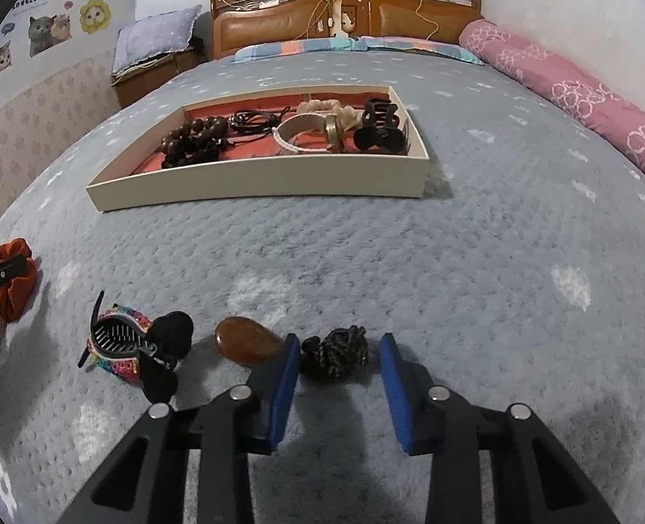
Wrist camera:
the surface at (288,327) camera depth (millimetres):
136
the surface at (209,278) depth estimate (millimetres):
160
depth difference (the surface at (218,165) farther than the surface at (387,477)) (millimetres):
108
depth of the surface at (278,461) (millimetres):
91
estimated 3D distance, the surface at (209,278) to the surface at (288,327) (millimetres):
61
